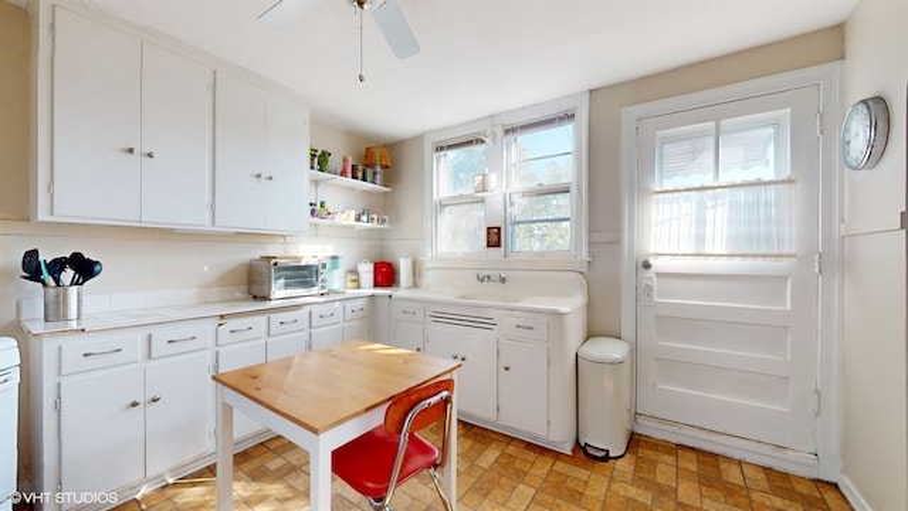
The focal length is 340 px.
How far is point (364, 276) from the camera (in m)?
3.51
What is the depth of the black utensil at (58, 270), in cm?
181.1
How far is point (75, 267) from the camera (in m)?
1.85
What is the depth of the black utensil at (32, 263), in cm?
173.6
